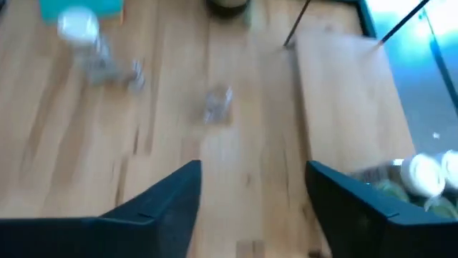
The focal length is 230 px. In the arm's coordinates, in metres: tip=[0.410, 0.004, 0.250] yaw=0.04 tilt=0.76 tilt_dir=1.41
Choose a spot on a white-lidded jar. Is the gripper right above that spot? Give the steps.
White-lidded jar: at (422, 175)
Going straight down, the gripper lands at: (209, 205)
Offset right in the picture: about 0.222 m
Offset up in the picture: about 0.025 m
Picture right, in the arm's axes = (cos(yaw), sin(yaw)) = (cos(0.04), sin(0.04)) = (0.999, 0.040)
Picture up, in the arm's axes = (-sin(yaw), cos(yaw)) = (-0.040, 0.999)
Move = offset right * picture right + offset up * picture up = 0.222 * (0.999, 0.040) + 0.025 * (-0.040, 0.999) = (0.221, 0.034) m
Target = tip + move = (0.410, 0.004) + (0.221, 0.034) = (0.631, 0.038) m
Length of the move = sqrt(0.221^2 + 0.034^2) = 0.224 m
Lined up (within 0.02 m)? 0.224 >= 0.02, so no
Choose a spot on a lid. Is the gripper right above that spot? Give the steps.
Lid: at (76, 22)
Going straight down, the gripper lands at: (209, 205)
Offset right in the picture: about -0.189 m
Offset up in the picture: about 0.217 m
Picture right, in the arm's axes = (cos(yaw), sin(yaw)) = (cos(0.04), sin(0.04)) = (0.999, 0.040)
Picture up, in the arm's axes = (-sin(yaw), cos(yaw)) = (-0.040, 0.999)
Move = offset right * picture right + offset up * picture up = -0.189 * (0.999, 0.040) + 0.217 * (-0.040, 0.999) = (-0.197, 0.209) m
Target = tip + move = (0.410, 0.004) + (-0.197, 0.209) = (0.213, 0.213) m
Length of the move = sqrt((-0.197)^2 + 0.209^2) = 0.287 m
Lined up (within 0.02 m)? 0.287 >= 0.02, so no
